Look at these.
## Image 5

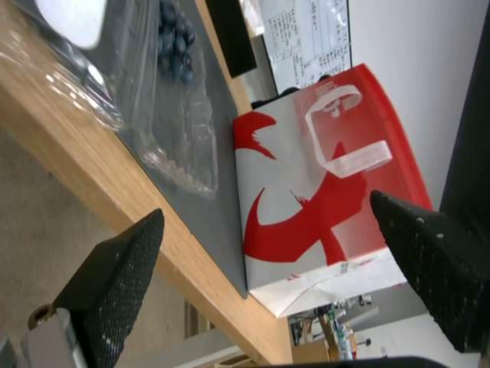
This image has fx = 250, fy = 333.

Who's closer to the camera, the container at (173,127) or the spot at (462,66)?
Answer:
The container at (173,127), it seems.
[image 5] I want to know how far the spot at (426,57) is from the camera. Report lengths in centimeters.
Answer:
Around 287 centimetres.
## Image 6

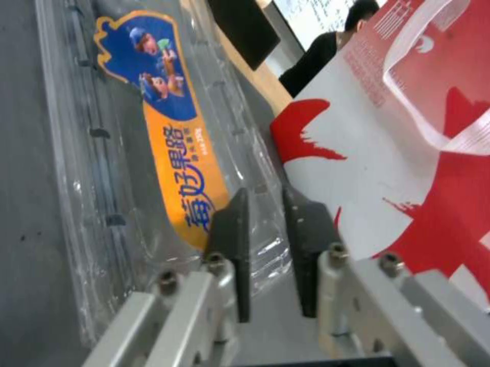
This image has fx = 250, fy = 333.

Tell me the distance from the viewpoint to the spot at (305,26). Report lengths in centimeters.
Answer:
274 centimetres or so.
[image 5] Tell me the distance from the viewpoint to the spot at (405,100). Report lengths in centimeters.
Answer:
318 centimetres or so.
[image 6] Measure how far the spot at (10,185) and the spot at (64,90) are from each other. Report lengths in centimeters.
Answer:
6 centimetres
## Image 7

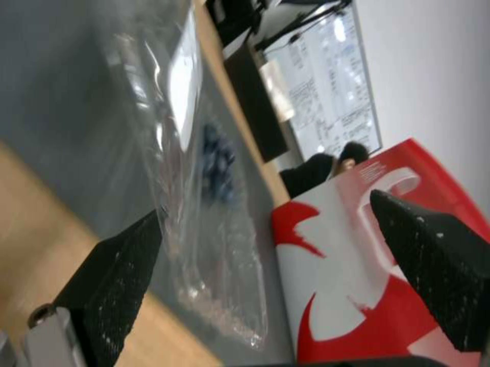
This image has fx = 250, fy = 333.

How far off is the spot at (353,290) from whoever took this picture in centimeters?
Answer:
Somewhere near 36 centimetres.
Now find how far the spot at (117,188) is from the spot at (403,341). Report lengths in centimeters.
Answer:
Around 35 centimetres.
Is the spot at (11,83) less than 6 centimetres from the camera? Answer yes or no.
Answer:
no
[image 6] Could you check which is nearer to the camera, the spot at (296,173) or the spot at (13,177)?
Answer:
Going with the spot at (13,177).
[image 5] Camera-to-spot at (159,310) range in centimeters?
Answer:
That's 142 centimetres.
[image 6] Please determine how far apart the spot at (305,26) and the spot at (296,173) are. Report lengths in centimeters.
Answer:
Roughly 278 centimetres.
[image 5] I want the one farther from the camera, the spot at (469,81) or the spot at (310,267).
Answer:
the spot at (469,81)
